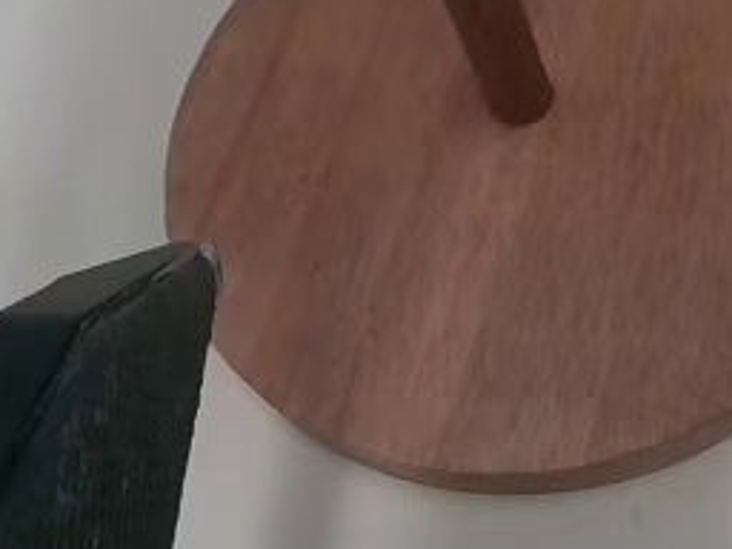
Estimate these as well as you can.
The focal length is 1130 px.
Prompt: Is the point at [21, 187] set back farther from the camera than the point at [64, 456]?
Response: Yes

Prompt: Distance from camera: which is greater, the point at [438, 321] or the point at [130, 58]?
Response: The point at [130, 58]

Prompt: Give me the depth of the point at [619, 224].
Response: 18.3 centimetres

Prompt: distance the point at [561, 324] and the point at [438, 321]
Response: 2.0 centimetres

